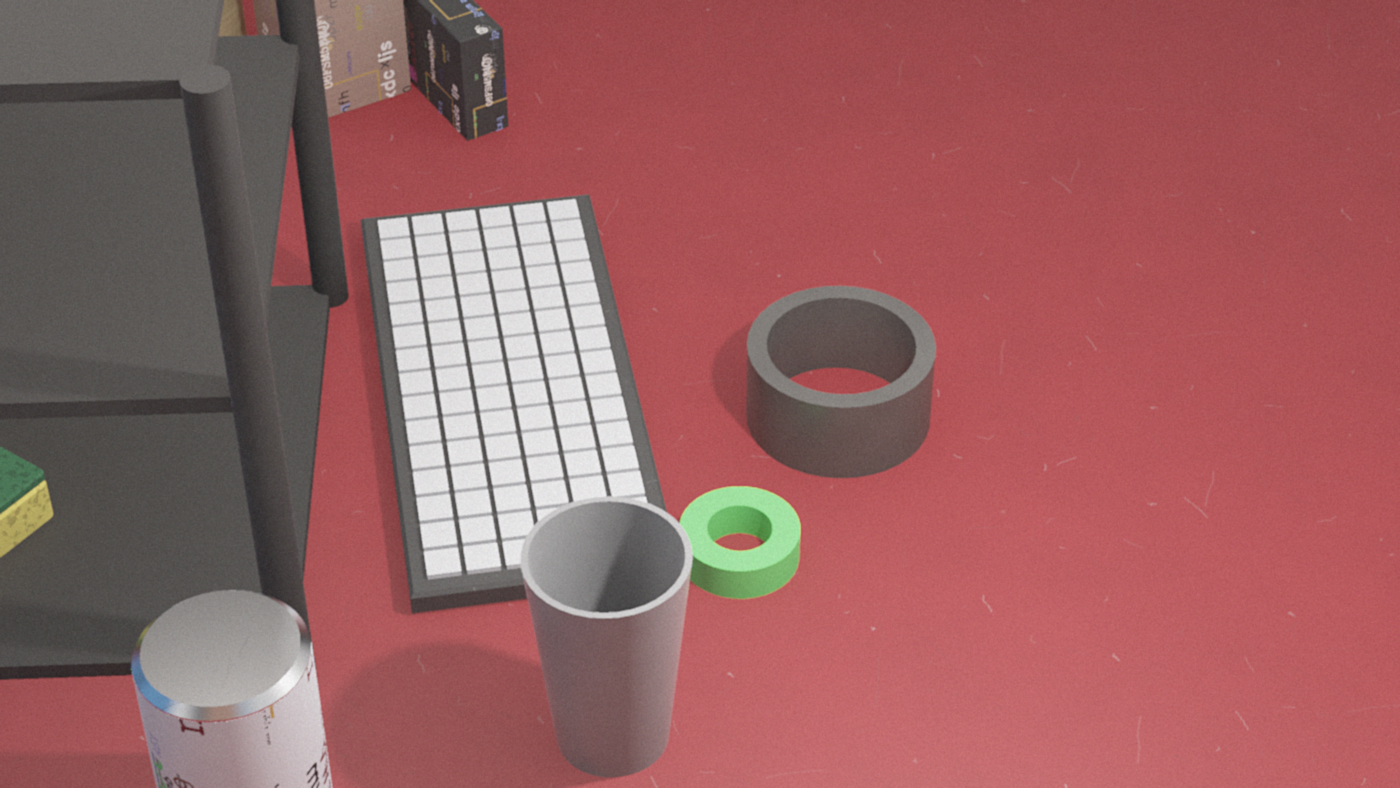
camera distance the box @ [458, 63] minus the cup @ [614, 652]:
1.3 ft.
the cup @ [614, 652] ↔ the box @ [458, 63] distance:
1.7 ft.
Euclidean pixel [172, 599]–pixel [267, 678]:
0.6 ft.
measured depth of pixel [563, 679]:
3.7 ft.
